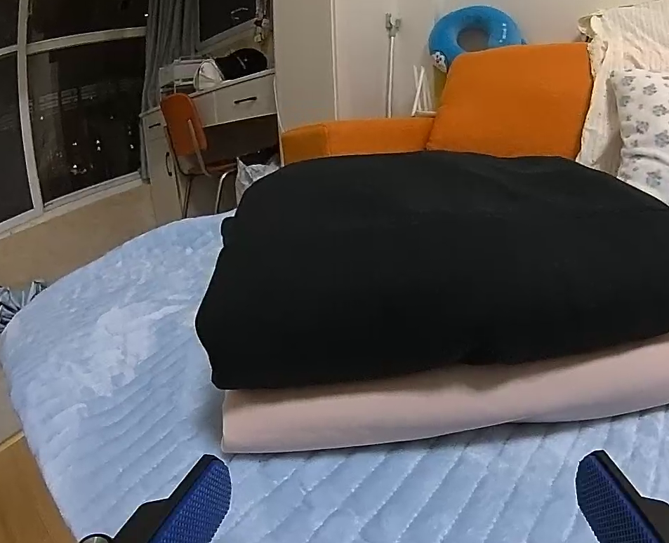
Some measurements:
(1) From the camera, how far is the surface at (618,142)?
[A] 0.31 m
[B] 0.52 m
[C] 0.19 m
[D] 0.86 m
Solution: [D] 0.86 m
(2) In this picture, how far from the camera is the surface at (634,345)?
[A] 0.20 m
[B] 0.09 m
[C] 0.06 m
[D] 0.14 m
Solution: [A] 0.20 m
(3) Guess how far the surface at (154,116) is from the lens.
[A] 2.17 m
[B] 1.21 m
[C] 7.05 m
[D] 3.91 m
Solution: [A] 2.17 m
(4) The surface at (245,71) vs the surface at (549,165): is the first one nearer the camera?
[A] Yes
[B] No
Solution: [B] No
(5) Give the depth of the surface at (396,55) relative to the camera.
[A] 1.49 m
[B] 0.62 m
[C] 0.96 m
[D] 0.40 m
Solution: [A] 1.49 m
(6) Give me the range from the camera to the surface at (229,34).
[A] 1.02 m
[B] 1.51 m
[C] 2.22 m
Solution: [C] 2.22 m
